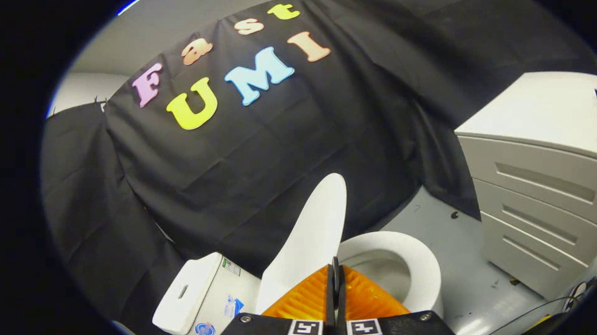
Find the distance between the spot at pixel [269, 170] and the camera.
113.9 cm
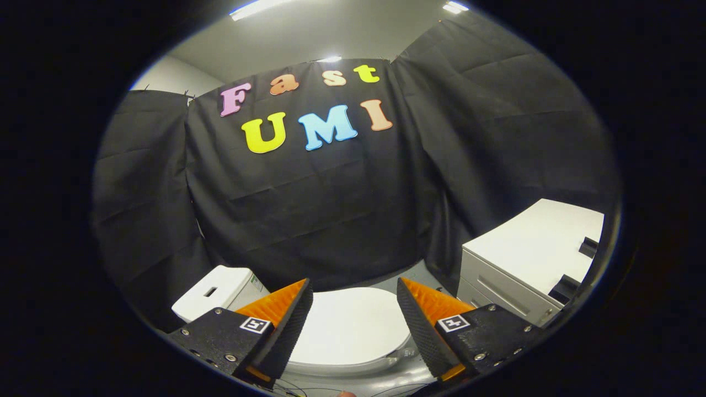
Find the distance between the toilet lid seen at [349, 326] and the camera.
36.5 cm
